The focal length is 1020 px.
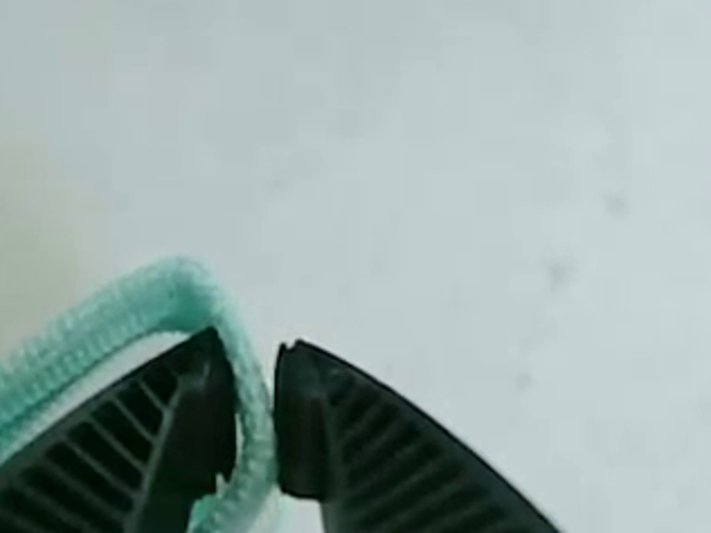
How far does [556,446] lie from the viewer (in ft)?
1.083

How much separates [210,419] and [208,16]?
0.858 feet

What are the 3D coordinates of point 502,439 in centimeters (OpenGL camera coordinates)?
(4.6, -5.4, -32.9)

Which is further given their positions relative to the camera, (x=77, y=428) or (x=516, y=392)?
(x=516, y=392)

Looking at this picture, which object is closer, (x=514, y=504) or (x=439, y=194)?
(x=514, y=504)

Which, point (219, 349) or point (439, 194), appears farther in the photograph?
point (439, 194)

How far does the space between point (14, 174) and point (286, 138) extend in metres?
0.096

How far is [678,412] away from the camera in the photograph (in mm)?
335

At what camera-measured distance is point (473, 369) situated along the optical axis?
333mm

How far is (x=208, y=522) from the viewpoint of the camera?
0.427 feet

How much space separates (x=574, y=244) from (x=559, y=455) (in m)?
0.069

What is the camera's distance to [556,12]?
366mm

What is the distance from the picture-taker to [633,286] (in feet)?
1.126

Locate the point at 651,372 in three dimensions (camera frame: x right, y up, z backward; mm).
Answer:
(94, -33, -337)

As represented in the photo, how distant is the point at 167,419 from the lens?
120 millimetres

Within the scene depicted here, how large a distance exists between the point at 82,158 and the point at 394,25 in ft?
0.396

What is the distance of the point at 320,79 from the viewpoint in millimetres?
359

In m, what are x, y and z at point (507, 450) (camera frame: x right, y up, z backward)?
(0.047, -0.057, -0.328)

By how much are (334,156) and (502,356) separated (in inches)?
3.45

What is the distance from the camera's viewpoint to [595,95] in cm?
35.9

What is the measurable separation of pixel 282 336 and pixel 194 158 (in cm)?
7.0
